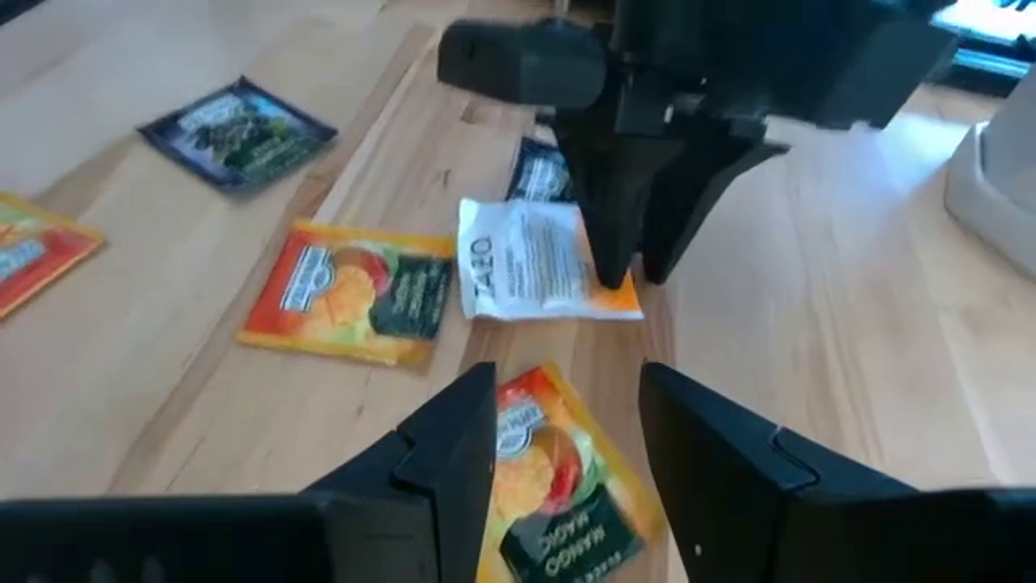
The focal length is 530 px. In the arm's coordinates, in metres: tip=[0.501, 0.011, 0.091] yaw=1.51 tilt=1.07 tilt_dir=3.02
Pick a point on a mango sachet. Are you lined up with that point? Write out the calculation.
Mango sachet: pixel (551, 470)
Spot straight below the gripper: (529, 518)
Gap right in the picture: about 0.008 m
Gap up in the picture: about 0.018 m
Picture right, in the arm's axes = (cos(yaw), sin(yaw)) = (cos(1.51), sin(1.51)) = (0.061, 0.998)
Picture up, in the arm's axes = (-sin(yaw), cos(yaw)) = (-0.998, 0.061)
Move = gap right * picture right + gap up * picture up = 0.008 * (0.061, 0.998) + 0.018 * (-0.998, 0.061) = (-0.017, 0.009) m
New position = tip + move = (0.501, 0.011) + (-0.017, 0.009) = (0.484, 0.020) m
Distance to move = sqrt((-0.017)^2 + 0.009^2) = 0.019 m
Lined up (within 0.02 m)? 0.019 < 0.02, so yes
